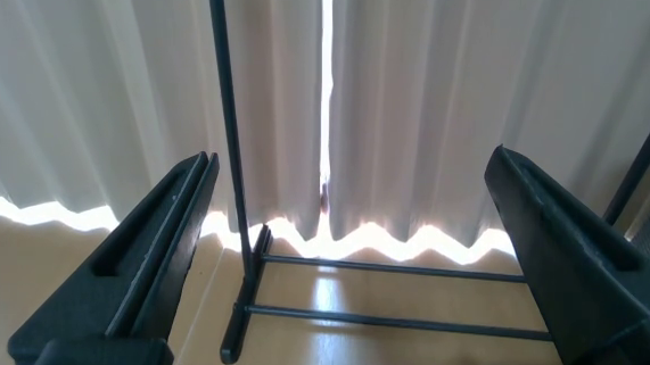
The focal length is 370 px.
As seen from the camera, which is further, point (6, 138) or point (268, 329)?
point (6, 138)

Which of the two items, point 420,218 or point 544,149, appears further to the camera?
point 420,218

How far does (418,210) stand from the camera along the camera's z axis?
1025 mm

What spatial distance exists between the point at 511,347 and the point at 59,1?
4.075 feet

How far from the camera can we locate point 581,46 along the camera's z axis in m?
0.75

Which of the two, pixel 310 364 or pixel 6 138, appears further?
pixel 6 138

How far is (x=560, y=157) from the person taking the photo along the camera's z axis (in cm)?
89.4

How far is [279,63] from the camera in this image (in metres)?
0.84

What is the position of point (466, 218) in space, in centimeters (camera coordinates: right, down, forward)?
(37.9, 9.7, 100.9)

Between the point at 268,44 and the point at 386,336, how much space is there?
2.349ft

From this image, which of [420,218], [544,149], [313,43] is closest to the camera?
[313,43]

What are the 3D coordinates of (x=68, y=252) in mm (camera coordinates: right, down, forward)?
(-739, 203, 1071)

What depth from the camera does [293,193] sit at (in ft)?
3.40

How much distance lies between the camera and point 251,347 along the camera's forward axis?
843mm

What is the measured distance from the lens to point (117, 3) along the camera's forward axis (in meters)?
0.76

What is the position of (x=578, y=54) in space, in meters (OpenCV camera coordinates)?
(0.518, -0.263, 0.759)

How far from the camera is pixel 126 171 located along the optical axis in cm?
106.0

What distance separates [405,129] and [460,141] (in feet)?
0.47

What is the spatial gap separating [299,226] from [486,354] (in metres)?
0.56

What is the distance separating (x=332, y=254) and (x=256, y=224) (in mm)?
244

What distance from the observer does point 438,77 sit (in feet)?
2.62

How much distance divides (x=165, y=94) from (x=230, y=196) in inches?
12.18

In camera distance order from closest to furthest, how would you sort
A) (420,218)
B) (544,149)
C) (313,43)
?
(313,43) < (544,149) < (420,218)
